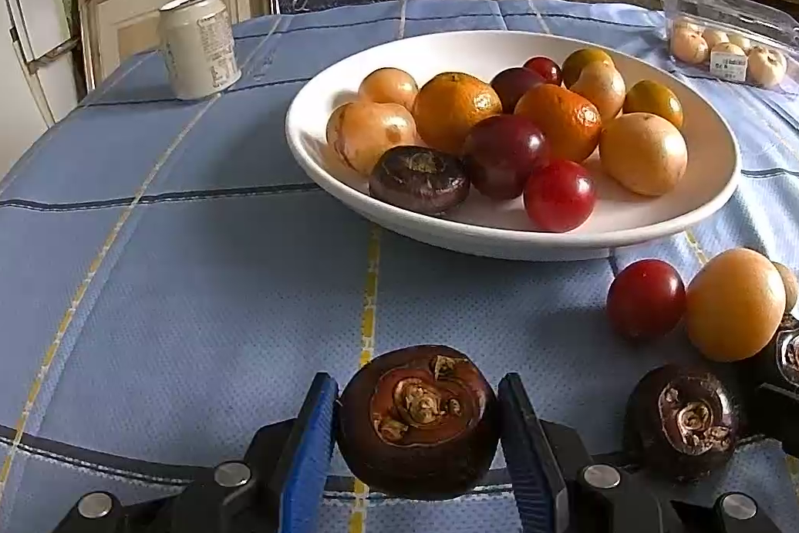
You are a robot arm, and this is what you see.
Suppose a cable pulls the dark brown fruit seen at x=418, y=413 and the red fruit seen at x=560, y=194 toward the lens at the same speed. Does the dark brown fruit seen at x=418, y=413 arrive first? yes
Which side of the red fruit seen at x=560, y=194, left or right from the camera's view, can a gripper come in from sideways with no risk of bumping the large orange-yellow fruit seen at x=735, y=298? left
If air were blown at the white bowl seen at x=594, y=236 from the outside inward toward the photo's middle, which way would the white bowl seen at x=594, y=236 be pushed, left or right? left
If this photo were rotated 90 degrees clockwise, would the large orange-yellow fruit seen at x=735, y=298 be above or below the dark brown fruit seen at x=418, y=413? below
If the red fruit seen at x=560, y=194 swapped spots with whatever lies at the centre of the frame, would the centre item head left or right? right
